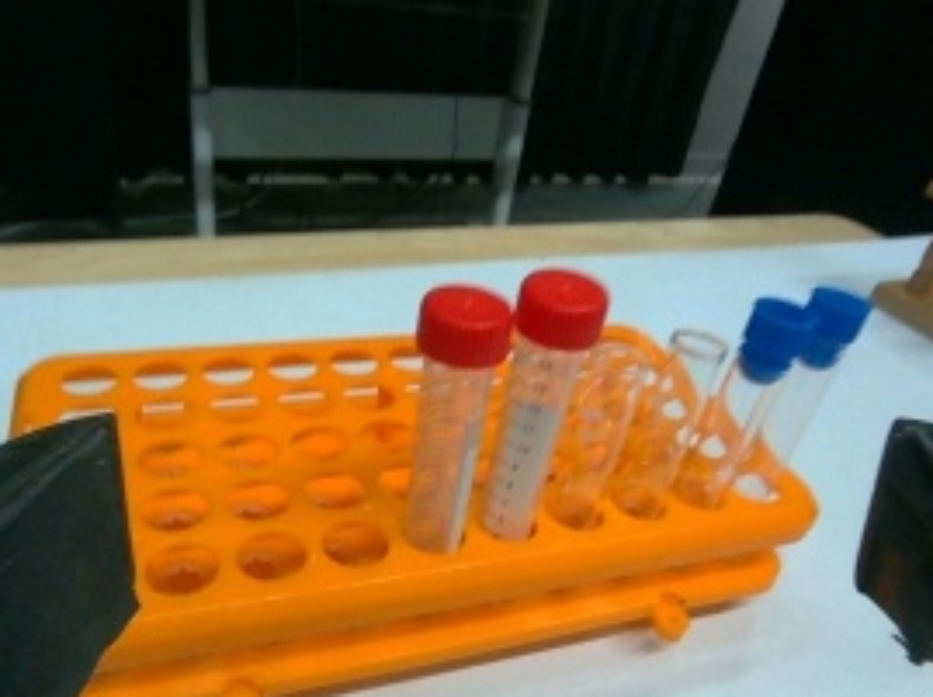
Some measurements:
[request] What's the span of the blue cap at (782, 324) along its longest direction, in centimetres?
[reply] Roughly 2.3 centimetres.
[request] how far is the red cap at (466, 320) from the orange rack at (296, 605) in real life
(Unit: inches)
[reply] Roughly 3.3 inches in a straight line.
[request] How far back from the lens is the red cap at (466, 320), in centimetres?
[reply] About 16.8 centimetres from the camera.
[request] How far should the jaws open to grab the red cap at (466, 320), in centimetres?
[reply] Approximately 2.1 centimetres.
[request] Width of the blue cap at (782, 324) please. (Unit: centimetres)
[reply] Around 1.4 centimetres across.
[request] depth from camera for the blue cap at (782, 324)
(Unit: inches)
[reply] Close to 7.7 inches.
